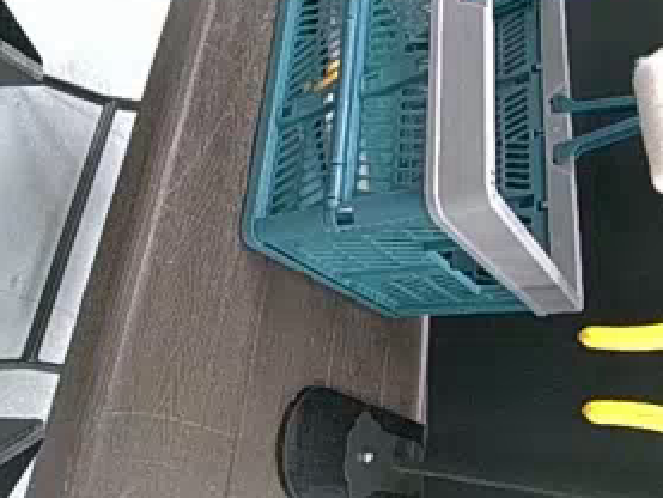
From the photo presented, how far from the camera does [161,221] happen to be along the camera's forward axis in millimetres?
274

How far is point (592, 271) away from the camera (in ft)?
1.533

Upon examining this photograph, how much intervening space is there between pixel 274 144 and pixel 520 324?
298 mm

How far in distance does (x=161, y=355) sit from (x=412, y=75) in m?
0.207

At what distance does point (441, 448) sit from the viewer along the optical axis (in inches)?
19.73

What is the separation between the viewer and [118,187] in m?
0.280

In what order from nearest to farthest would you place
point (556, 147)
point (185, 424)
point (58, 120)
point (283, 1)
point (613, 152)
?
point (185, 424), point (283, 1), point (556, 147), point (613, 152), point (58, 120)

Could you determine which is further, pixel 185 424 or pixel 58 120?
pixel 58 120

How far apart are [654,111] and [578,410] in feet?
0.827

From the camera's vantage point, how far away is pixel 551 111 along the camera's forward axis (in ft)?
1.499

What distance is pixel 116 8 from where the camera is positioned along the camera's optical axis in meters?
1.180

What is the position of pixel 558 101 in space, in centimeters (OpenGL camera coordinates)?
(18.6, 12.2, -44.7)

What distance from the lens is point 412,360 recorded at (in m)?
0.512

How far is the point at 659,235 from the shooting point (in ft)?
1.462

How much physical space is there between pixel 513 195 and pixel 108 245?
32.8cm

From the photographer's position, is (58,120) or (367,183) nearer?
(367,183)

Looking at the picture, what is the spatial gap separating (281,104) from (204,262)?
128mm

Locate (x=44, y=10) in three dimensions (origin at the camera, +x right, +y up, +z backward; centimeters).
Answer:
(-60.4, 50.2, -103.4)

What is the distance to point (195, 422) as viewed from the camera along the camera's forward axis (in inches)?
11.02

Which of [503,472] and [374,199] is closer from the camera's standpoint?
[374,199]

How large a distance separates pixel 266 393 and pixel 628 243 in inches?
12.98

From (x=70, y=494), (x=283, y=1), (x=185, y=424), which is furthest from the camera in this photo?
(x=283, y=1)

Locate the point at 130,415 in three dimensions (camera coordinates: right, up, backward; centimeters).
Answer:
(-9.9, -8.2, -24.6)
